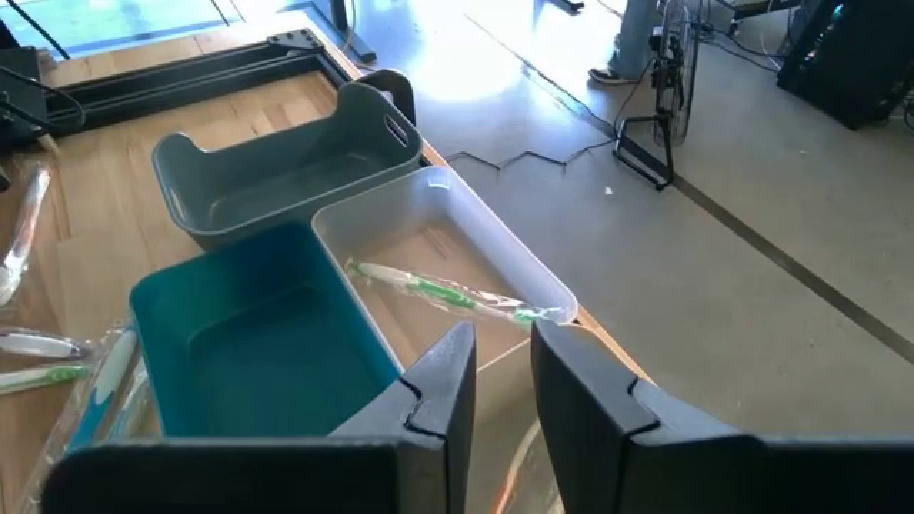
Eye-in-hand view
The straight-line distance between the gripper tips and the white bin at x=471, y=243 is 12 in.
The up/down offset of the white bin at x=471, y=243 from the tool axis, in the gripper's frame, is 3 in down.
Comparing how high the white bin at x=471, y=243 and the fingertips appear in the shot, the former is higher.
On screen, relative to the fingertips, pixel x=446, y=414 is lower.
